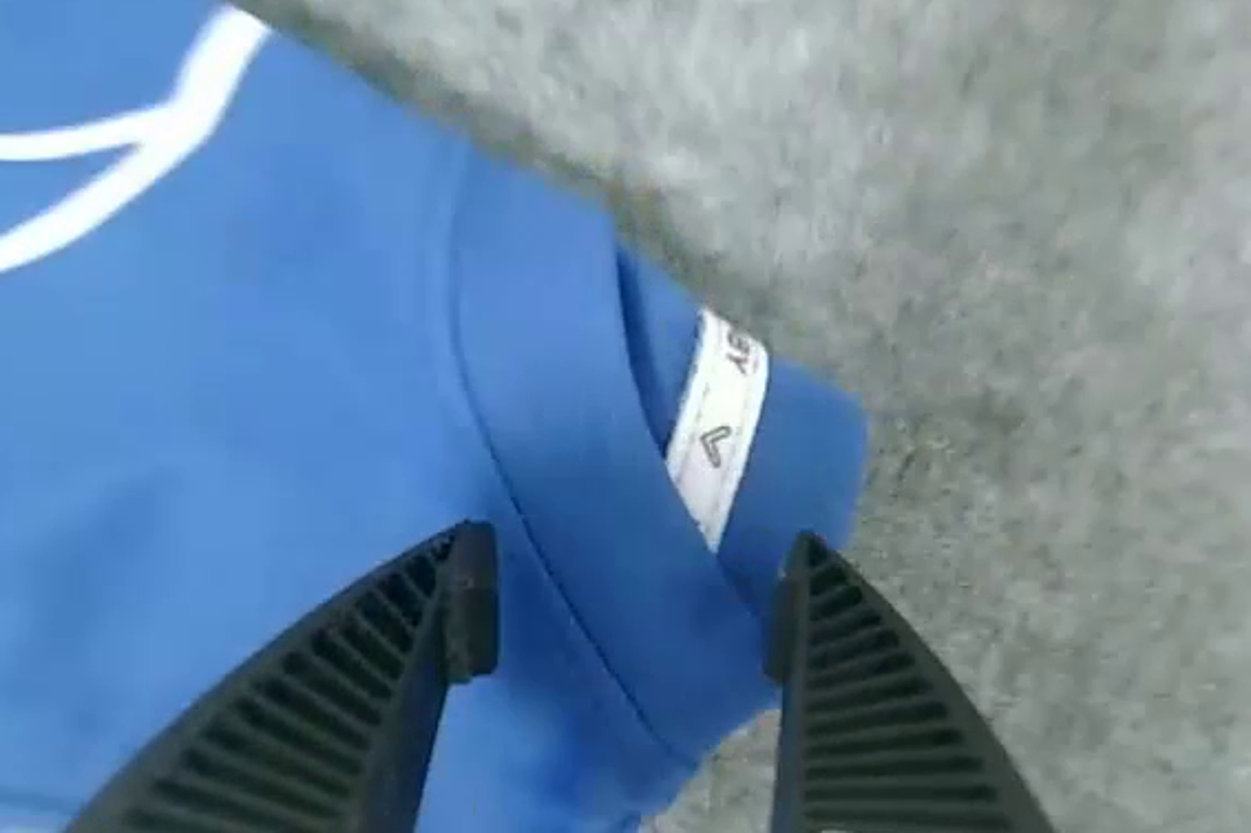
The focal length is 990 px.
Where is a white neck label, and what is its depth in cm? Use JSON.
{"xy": [717, 423], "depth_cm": 13.6}
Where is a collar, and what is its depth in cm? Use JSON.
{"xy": [544, 372], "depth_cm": 13.4}
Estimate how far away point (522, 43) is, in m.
0.149
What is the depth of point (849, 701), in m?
0.097
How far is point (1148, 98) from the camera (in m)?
0.158
